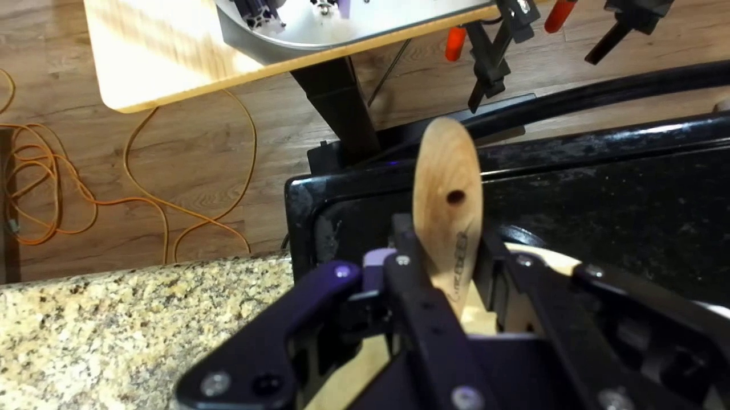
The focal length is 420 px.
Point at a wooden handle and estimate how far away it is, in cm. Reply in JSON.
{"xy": [447, 185], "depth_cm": 14.1}
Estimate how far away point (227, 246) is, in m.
1.300
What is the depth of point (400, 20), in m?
0.379
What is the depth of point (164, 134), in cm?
135.1
